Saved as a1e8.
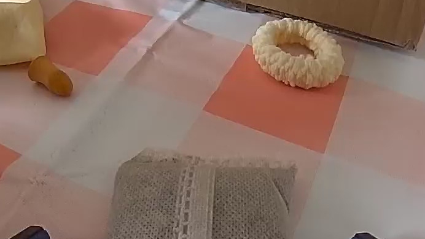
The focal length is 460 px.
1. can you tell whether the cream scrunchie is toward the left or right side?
right
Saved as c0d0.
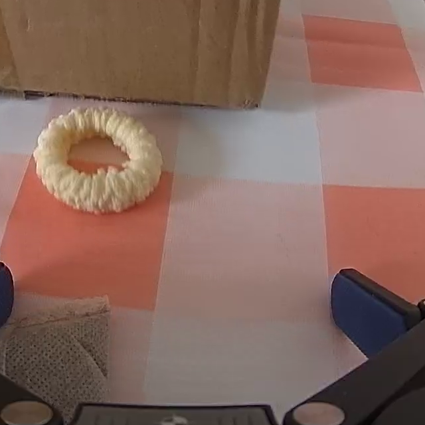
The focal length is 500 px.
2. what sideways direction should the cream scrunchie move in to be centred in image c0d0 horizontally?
right
